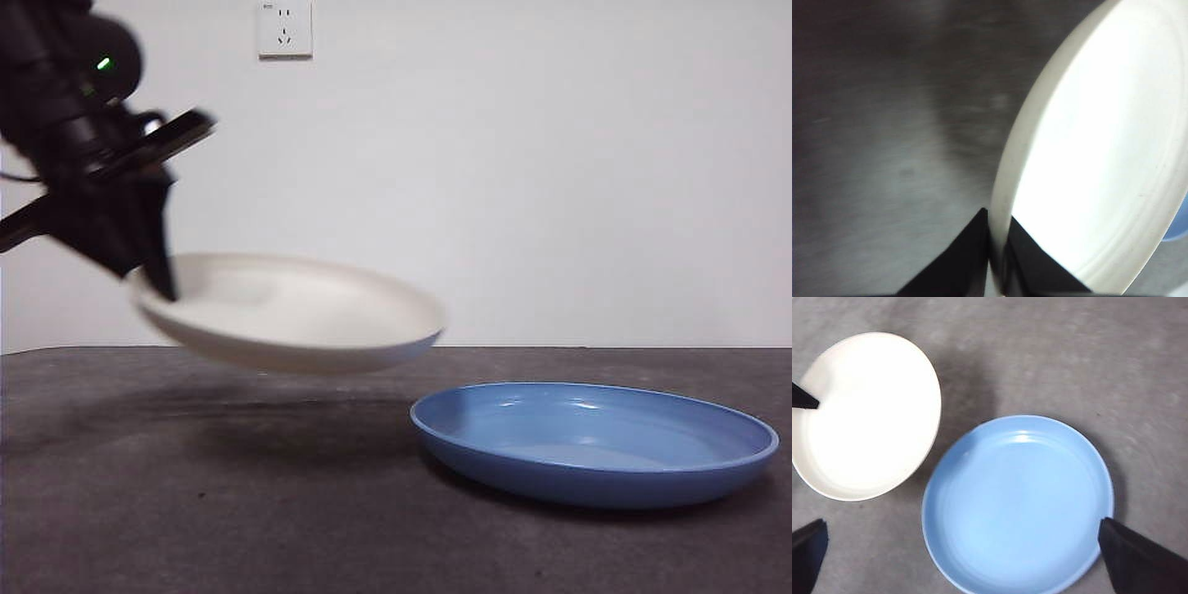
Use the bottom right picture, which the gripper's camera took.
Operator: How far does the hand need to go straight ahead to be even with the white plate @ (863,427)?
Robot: 32.4 cm ahead.
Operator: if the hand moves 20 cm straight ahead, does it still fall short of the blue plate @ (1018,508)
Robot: Yes
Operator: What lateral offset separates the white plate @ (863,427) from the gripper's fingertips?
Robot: It comes to 12.3 cm to the left.
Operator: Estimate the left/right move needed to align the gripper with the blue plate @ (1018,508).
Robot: Close to 5.8 cm to the right.
